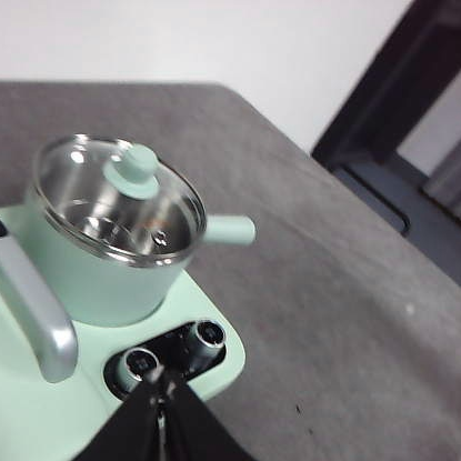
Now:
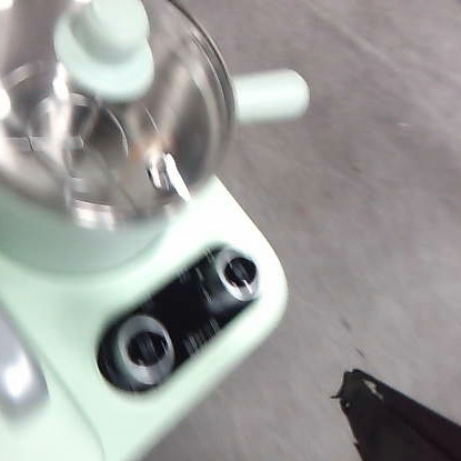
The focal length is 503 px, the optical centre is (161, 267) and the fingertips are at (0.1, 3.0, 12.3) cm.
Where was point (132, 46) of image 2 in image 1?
[148, 172]
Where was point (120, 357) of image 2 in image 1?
[121, 368]
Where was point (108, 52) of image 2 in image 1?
[135, 175]
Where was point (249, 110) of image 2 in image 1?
[215, 233]
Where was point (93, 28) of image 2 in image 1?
[128, 160]
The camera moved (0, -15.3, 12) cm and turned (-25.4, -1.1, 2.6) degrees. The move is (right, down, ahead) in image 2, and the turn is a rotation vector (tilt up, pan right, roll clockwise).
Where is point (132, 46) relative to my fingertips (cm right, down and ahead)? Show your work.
In image 1: (148, 172)
Lens distortion: small
Corrected for the turn = (148, 172) rotated by (25.4, 1.1, -2.6) degrees = (145, -99)
Disparity in y = -99 − 46 = -145 px
Pixels from centre = -99 − 267 = -366 px
Depth = (focal length × move down − pixels from centre × move ahead) / disparity = (503 × (-15.3) − (-366) × 12) / (-145) = (-7695.9 − (-4392)) / (-145) = -3303.9 / (-145) = 22.8 cm
Right of the camera = (x − centre x) × depth / focal length = (132 − 161) × 22.8 / 503 = -1.3 cm
Down from the camera = (y − centre y) × depth / focal length = (46 − 267) × 22.8 / 503 = -10.0 cm
Offset = (right, down, depth) − fingertips = (-1.3, -10.0, 22.8) − (0.1, 3.0, 12.3) = (-1.4, -13.0, 10.5) cm
Between the fingers? no
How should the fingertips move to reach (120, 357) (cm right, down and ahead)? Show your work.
In image 1: (121, 368)
Lens distortion: small
Corrected for the turn = (121, 368) rotated by (25.4, 1.1, -2.6) degrees = (130, 143)
Disparity in y = 143 − 357 = -214 px
Pixels from centre = 143 − 267 = -124 px
Depth = (focal length × move down − pixels from centre × move ahead) / disparity = (503 × (-15.3) − (-124) × 12) / (-214) = (-7695.9 − (-1488)) / (-214) = -6207.9 / (-214) = 29.0 cm
Right of the camera = (x − centre x) × depth / focal length = (120 − 161) × 29.0 / 503 = -2.4 cm
Down from the camera = (y − centre y) × depth / focal length = (357 − 267) × 29.0 / 503 = 5.2 cm
Offset = (right, down, depth) − fingertips = (-2.4, 5.2, 29.0) − (0.1, 3.0, 12.3) = (-2.5, 2.2, 16.7) cm
Between the fingers? no
